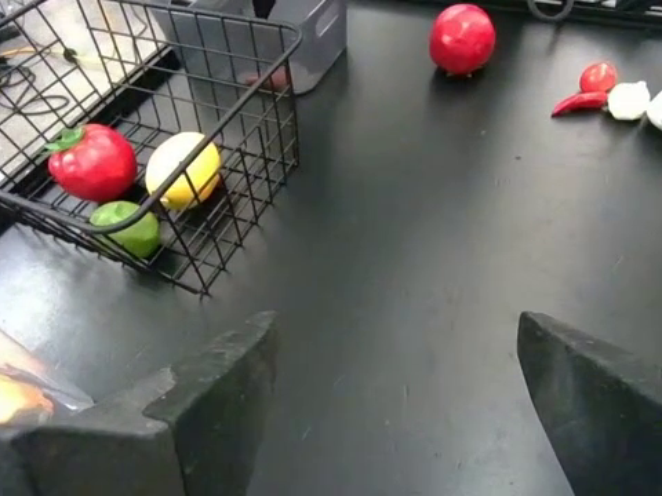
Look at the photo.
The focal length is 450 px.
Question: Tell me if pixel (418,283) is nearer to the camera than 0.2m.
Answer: no

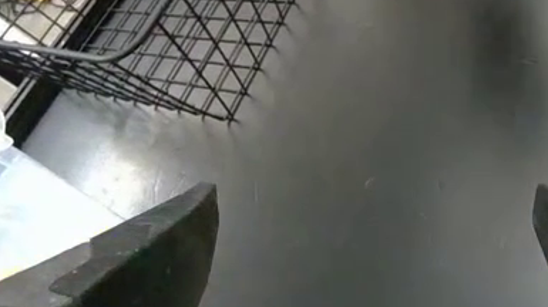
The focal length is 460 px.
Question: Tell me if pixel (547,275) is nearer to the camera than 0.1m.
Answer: no

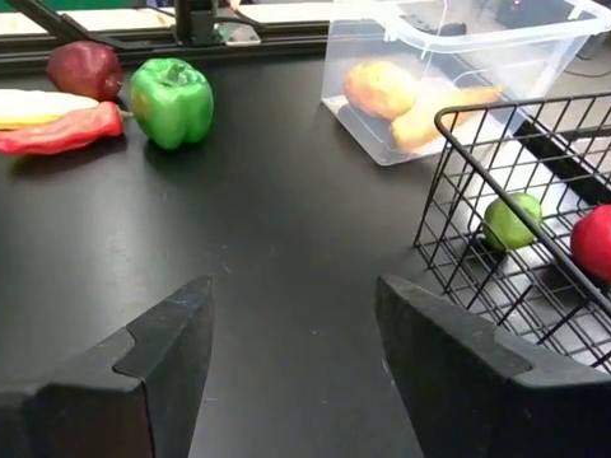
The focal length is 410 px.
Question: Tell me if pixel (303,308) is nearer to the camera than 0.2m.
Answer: no

